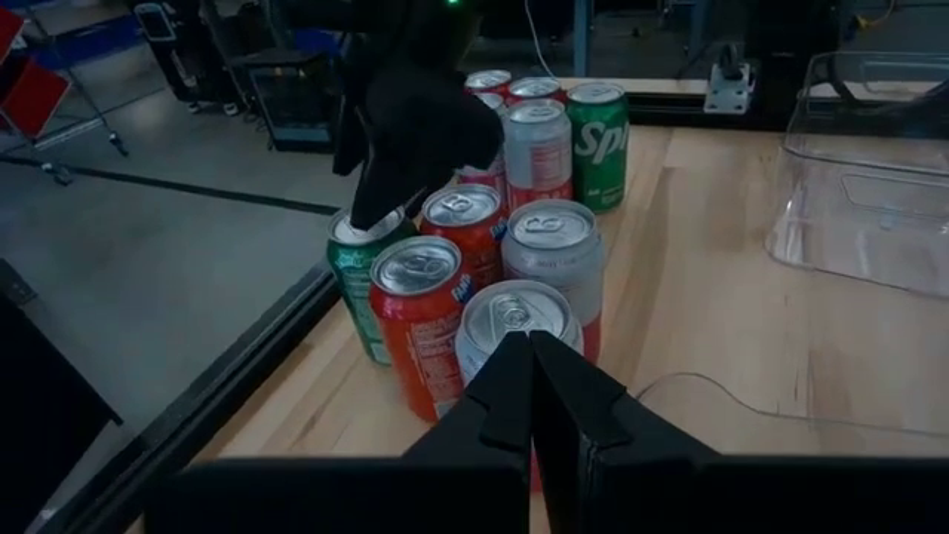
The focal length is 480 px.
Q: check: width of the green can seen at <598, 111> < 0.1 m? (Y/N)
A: Y
